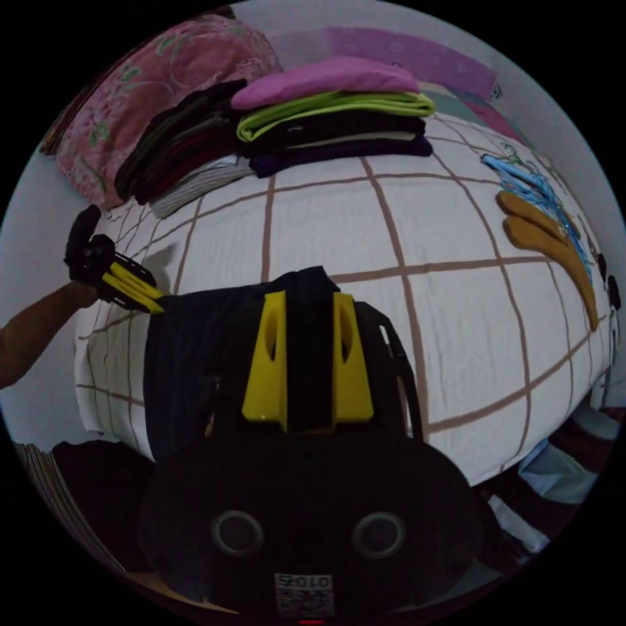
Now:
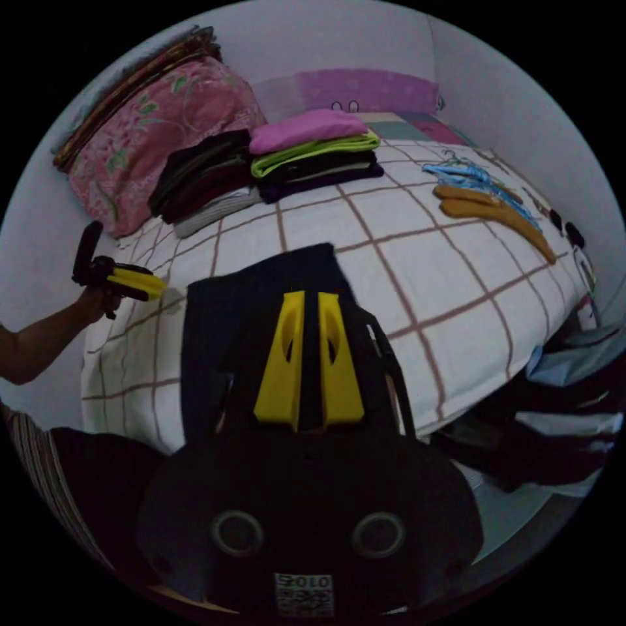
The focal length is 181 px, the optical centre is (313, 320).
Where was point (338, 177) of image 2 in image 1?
[366, 146]
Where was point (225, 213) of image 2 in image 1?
[207, 189]
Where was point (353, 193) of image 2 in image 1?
[384, 174]
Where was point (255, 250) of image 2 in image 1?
[229, 253]
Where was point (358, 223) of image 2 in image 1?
[385, 228]
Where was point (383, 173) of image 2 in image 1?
[430, 153]
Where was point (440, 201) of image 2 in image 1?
[504, 216]
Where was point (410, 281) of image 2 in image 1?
[438, 357]
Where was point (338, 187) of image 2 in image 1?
[364, 161]
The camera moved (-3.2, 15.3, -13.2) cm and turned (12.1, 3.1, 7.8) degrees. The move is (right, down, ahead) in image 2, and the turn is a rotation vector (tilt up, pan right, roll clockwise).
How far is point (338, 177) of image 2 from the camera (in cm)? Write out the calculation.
Match in image 1: (366, 146)
Lens distortion: too large to triangulate
Depth ~ 52.1 cm
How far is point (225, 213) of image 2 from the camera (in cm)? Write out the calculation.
Match in image 1: (207, 189)
Lens distortion: too large to triangulate
Depth ~ 55.3 cm
